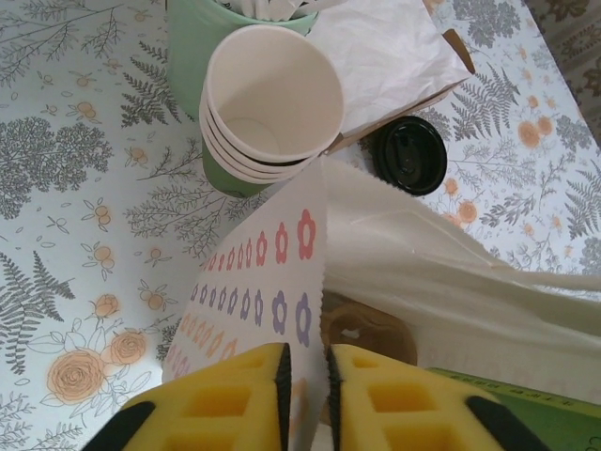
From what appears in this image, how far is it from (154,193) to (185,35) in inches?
5.55

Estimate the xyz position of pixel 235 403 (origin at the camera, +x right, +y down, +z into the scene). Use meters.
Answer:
(-0.014, 0.035, 0.072)

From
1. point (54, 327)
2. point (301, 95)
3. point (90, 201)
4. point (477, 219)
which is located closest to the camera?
point (301, 95)

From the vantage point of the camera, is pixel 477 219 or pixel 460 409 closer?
pixel 460 409

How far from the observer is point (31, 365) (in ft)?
0.93

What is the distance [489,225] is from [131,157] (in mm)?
426

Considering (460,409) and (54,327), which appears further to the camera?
(54,327)

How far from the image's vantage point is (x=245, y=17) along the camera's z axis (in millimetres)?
223

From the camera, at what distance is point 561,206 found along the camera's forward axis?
524 mm

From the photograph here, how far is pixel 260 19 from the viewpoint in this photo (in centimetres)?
22.4

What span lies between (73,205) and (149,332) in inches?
5.01

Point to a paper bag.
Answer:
[272,282]

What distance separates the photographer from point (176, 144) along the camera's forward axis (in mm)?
350

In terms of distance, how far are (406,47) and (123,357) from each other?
0.43 meters

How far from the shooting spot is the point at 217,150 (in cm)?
24.5

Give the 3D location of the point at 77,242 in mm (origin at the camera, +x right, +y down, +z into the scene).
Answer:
(-192, 14, 308)

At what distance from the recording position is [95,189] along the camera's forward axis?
0.32m

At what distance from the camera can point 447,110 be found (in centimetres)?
47.9
